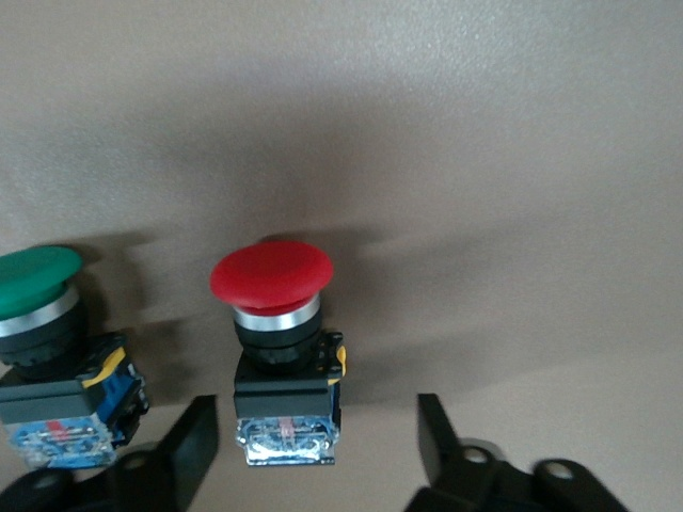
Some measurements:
tool-frame move to the green-capped button @ (34, 274): left 9 centimeters, up 6 centimeters, back 2 centimeters
finger alignment to the red cap @ (267, 277): left 1 centimeter, up 6 centimeters
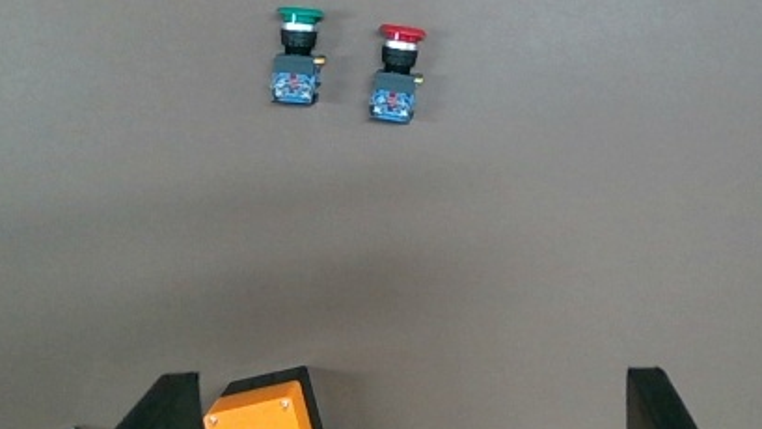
tool-frame move to the red cap @ (397, 32): left 4 centimeters, up 8 centimeters, forward 43 centimeters
